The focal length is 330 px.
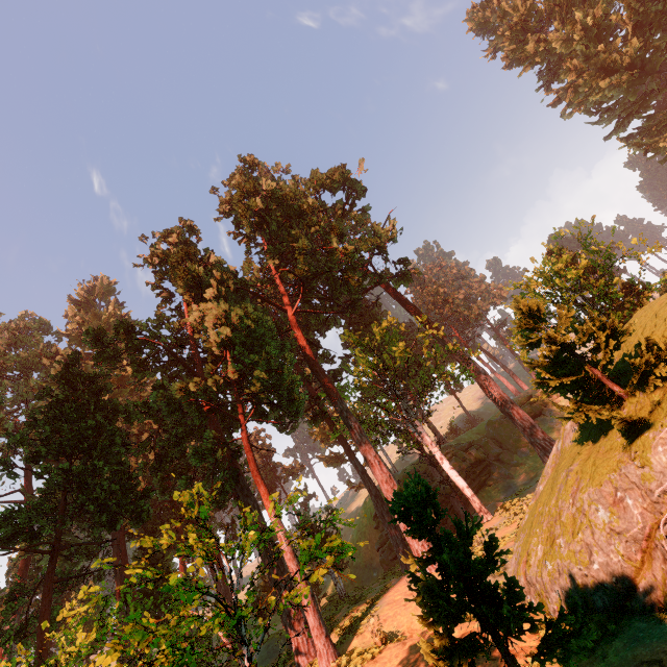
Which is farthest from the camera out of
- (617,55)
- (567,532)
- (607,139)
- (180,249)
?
(607,139)

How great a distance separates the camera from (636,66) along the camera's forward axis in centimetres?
4594

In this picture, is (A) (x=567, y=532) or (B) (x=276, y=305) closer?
(A) (x=567, y=532)

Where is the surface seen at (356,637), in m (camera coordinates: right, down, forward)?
(0.99, 12.89, 14.15)

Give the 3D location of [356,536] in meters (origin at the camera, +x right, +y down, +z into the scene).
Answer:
(2.72, 23.48, 38.62)

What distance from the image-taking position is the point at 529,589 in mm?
8523

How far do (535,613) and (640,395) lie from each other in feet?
21.5

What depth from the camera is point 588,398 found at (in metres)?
9.60

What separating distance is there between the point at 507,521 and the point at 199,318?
73.1ft

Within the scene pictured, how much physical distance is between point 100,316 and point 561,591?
68996mm

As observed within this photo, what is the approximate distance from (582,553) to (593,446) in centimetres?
270

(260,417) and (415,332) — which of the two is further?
(415,332)

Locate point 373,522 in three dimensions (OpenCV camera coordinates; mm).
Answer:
(4538, 21394, 37719)

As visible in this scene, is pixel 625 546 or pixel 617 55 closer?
pixel 625 546

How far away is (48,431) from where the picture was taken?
1877cm

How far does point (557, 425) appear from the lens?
1469 inches

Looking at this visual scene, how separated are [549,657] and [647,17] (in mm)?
72211

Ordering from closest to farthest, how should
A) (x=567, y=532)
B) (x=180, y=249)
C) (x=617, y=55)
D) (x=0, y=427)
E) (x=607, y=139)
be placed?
(x=567, y=532) → (x=180, y=249) → (x=0, y=427) → (x=617, y=55) → (x=607, y=139)

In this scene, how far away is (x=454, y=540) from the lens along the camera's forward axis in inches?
175

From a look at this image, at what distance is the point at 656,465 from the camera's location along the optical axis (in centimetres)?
650

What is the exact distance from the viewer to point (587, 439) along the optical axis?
922cm

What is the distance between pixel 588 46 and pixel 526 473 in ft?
206

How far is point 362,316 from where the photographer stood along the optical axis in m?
43.6
